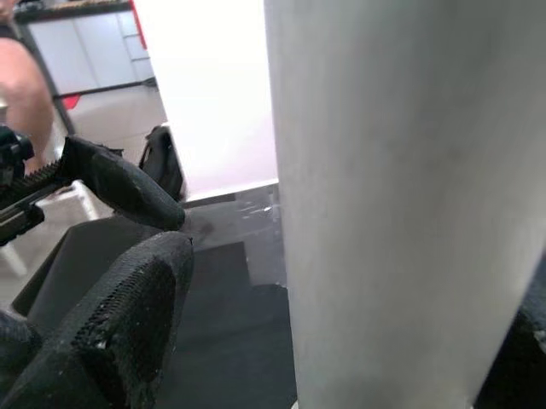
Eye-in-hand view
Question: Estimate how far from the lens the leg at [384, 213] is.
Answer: 3.8 centimetres.

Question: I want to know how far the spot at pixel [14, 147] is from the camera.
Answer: 17.6 centimetres.

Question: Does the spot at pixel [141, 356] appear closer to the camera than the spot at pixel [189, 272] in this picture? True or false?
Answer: True.

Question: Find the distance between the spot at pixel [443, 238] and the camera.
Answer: 3.9 centimetres.

